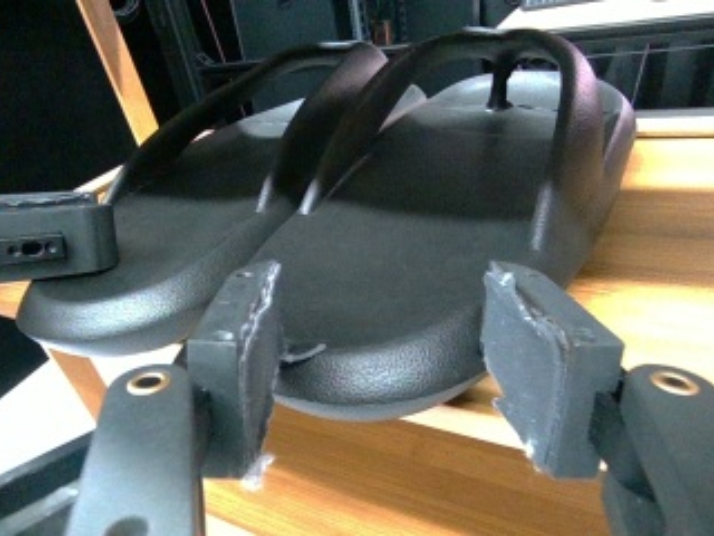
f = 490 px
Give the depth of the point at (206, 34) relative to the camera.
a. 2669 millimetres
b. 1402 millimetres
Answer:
b.
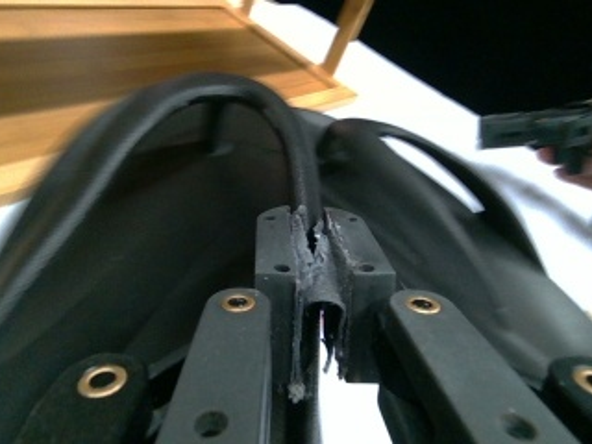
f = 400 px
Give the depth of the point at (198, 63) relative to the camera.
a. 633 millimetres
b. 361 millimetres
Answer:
b.
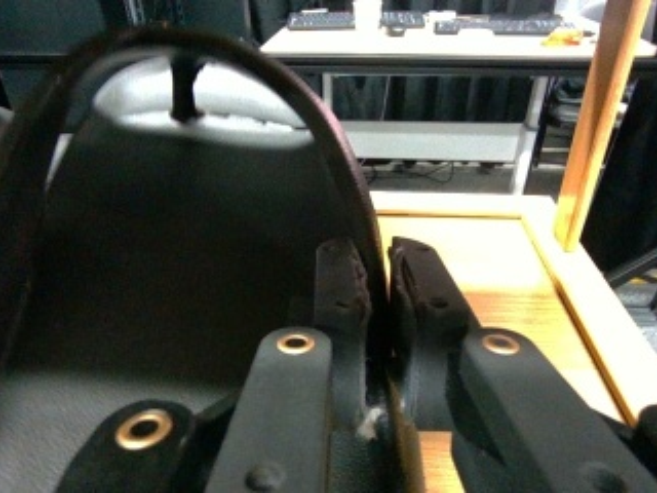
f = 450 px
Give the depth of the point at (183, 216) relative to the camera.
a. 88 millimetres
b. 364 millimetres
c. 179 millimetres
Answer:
c.
